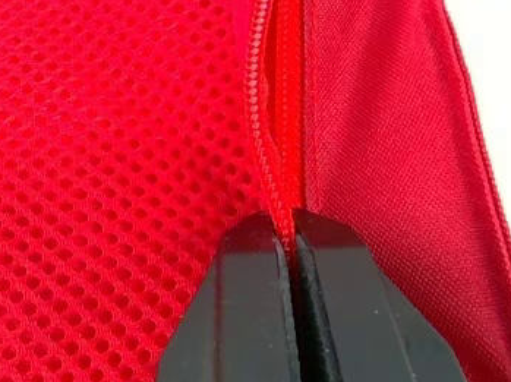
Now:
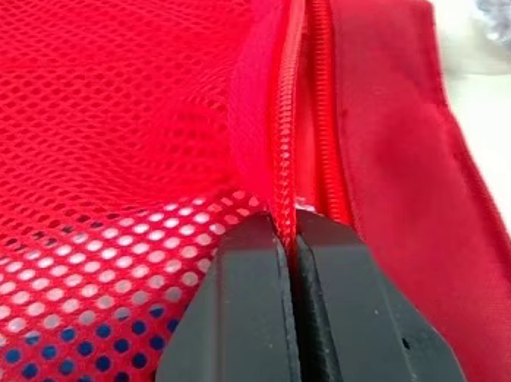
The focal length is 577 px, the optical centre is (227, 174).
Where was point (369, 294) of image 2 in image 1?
on the gripper
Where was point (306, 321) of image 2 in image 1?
on the gripper
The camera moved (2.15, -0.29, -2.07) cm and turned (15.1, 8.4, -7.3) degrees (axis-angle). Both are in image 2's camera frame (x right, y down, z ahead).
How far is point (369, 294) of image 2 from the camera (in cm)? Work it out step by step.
Same point in image 1: it moves with the camera, so can't triangulate
Estimated depth ≈ 6.7 cm
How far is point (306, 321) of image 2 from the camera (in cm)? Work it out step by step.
Same point in image 1: it moves with the camera, so can't triangulate
Estimated depth ≈ 6.9 cm
